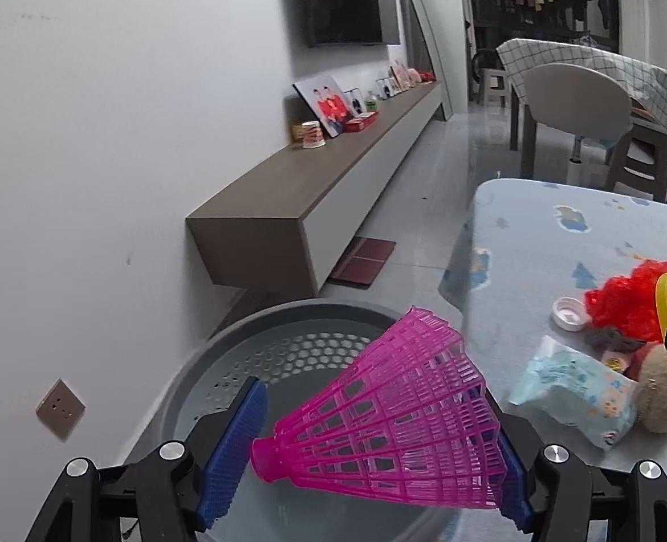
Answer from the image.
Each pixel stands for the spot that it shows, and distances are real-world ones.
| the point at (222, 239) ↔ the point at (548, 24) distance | 520.6 cm |
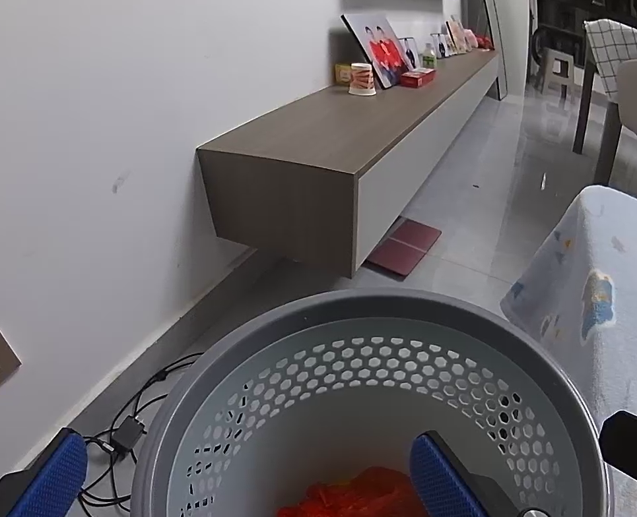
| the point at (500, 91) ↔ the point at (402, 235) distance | 227.8 cm |
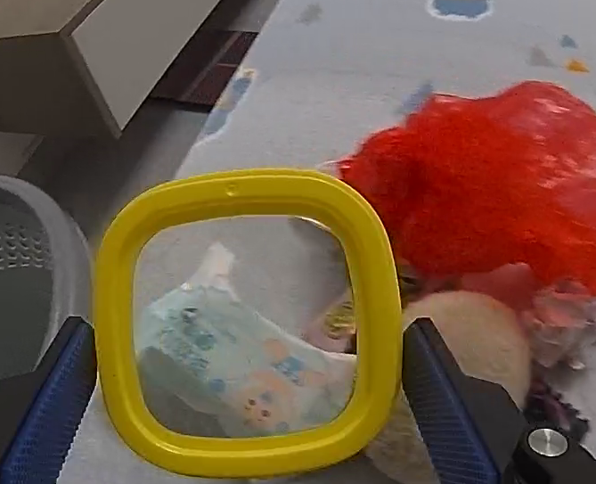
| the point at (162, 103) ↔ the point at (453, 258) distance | 99.2 cm |
